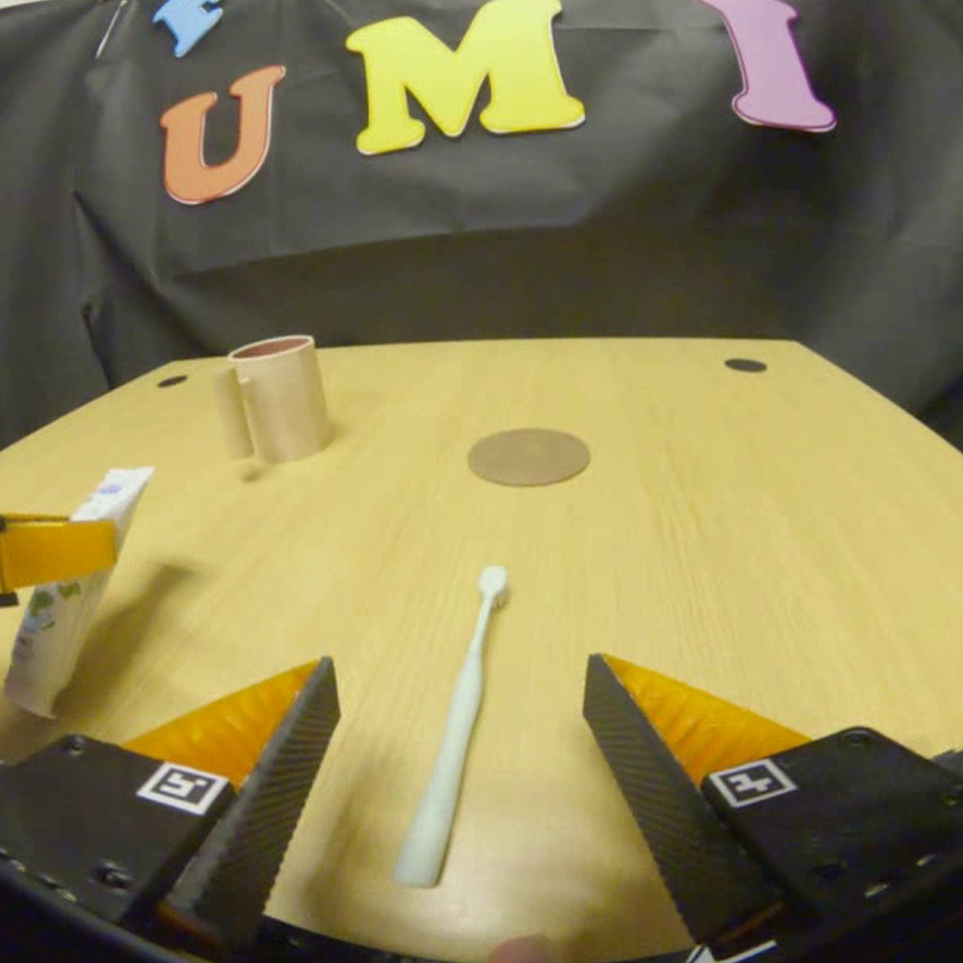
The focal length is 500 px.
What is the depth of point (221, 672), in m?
0.21
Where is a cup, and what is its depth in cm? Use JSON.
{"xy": [268, 386], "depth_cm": 38.9}
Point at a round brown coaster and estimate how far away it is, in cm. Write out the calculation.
Location: (527, 457)
Opposite edges: (468, 457), (588, 457)
Apparent span = 588 - 468 = 120 px
True span ≈ 9.7 cm
Distance = focal length · true span / apparent span = 500 · 9.7 / 120 = 40.4 cm
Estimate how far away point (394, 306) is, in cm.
79.0
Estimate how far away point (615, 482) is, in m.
0.35
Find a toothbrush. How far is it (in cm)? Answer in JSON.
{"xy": [436, 822], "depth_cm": 12.8}
